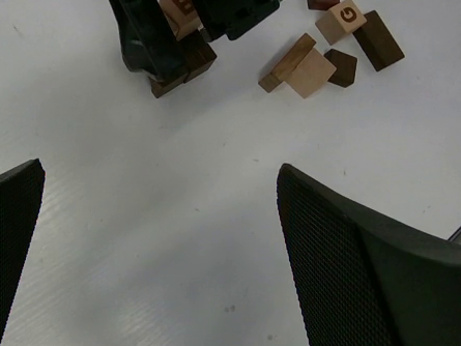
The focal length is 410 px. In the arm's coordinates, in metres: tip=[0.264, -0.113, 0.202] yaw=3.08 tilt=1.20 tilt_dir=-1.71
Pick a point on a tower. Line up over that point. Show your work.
Tower: pixel (198, 57)
Where the gripper would land: (123, 214)
Offset right in the image ≈ 0.055 m
Offset up in the image ≈ 0.132 m
Image right, in the arm's axes = (cos(yaw), sin(yaw)) = (cos(3.08), sin(3.08)) = (-0.998, 0.062)
Image up, in the arm's axes = (-sin(yaw), cos(yaw)) = (-0.062, -0.998)
Move = offset right * image right + offset up * image up = 0.055 * (-0.998, 0.062) + 0.132 * (-0.062, -0.998) = (-0.063, -0.128) m
Goal = tip + move = (0.264, -0.113) + (-0.063, -0.128) = (0.201, -0.241) m
Length of the move = sqrt((-0.063)^2 + (-0.128)^2) = 0.143 m
Lined up to begin with (within 0.02 m)? 0.143 >= 0.02, so no
